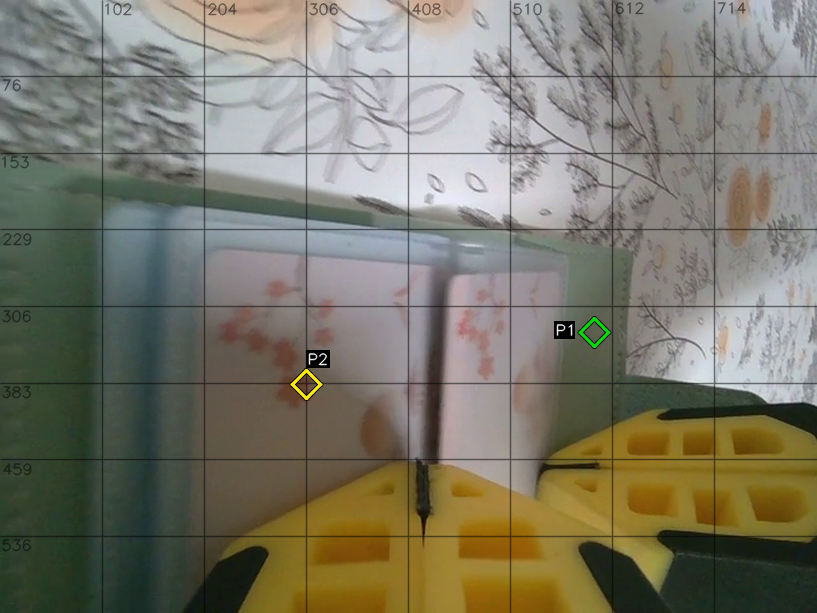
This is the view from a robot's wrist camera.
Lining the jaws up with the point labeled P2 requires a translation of 0.018 m to the left and 0.027 m up.
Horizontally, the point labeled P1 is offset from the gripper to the right.
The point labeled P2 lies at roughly 0.078 m from the camera.
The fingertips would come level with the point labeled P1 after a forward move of 0.064 m.
